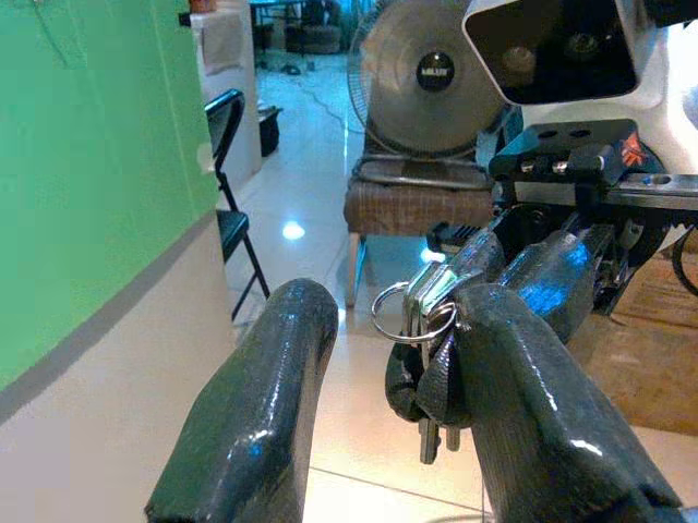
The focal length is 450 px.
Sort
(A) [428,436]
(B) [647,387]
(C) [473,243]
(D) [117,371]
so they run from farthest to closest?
(B) [647,387], (D) [117,371], (C) [473,243], (A) [428,436]

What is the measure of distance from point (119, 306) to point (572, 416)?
578 mm

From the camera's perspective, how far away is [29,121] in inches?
15.04

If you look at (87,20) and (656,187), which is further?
(87,20)

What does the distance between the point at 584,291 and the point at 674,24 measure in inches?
2.94

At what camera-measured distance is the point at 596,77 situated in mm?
128

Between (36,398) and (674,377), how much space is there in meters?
1.157

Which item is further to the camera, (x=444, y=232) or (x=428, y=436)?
(x=444, y=232)

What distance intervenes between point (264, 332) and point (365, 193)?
1150mm

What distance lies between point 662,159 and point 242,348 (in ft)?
0.495

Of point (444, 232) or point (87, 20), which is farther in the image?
point (87, 20)

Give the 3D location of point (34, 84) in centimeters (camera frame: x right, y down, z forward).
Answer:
(-27.7, -15.5, 38.0)

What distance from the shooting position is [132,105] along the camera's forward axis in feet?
1.633

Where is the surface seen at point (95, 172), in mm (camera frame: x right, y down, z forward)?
(-270, -94, 459)

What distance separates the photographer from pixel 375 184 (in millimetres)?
1209

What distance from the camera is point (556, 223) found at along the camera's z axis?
0.145 metres

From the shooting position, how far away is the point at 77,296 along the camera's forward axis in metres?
0.465

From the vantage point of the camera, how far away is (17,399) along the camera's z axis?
419mm

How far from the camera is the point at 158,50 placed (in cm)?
52.8

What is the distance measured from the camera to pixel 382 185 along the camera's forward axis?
47.46 inches

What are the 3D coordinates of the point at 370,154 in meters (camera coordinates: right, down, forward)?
(0.050, -0.321, 1.314)

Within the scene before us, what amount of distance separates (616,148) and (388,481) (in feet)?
3.172

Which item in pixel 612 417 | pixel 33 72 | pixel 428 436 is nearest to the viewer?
pixel 612 417
